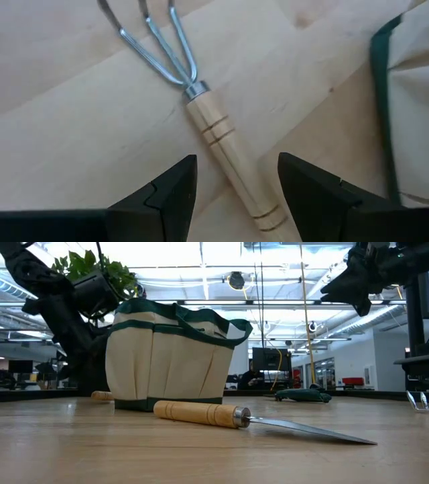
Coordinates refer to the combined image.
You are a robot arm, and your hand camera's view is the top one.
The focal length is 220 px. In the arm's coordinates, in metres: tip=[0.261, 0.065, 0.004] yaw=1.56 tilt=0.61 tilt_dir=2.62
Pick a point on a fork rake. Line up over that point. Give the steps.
Fork rake: pixel (200, 107)
Going straight down, the gripper lands at: (236, 161)
Error right in the image: about -0.018 m
Error up in the image: about 0.027 m
Image right, in the arm's axes = (cos(yaw), sin(yaw)) = (cos(1.56), sin(1.56)) = (0.011, 1.000)
Image up, in the arm's axes = (-sin(yaw), cos(yaw)) = (-1.000, 0.011)
Move = error right * image right + error up * image up = -0.018 * (0.011, 1.000) + 0.027 * (-1.000, 0.011) = (-0.027, -0.018) m
Goal = tip + move = (0.261, 0.065) + (-0.027, -0.018) = (0.234, 0.047) m
Length of the move = sqrt((-0.027)^2 + (-0.018)^2) = 0.032 m
Lined up to begin with (within 0.02 m)? 0.032 >= 0.02, so no
